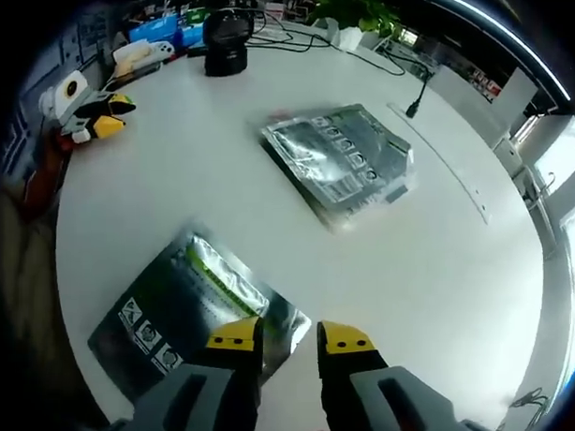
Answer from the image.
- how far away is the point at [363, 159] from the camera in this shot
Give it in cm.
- 18.5 cm
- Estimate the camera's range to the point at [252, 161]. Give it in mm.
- 183 mm
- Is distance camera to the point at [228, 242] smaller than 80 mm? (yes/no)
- No
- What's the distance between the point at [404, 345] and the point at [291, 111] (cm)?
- 28.3 cm
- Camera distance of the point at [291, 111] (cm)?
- 23.3 cm
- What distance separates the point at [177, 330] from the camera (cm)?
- 10.2 cm
